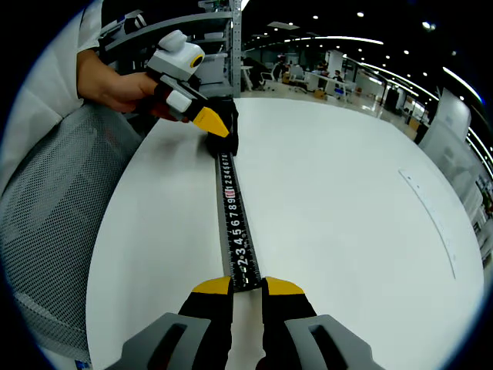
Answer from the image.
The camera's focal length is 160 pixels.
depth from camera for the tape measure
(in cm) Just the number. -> 14.3
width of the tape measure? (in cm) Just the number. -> 2.7
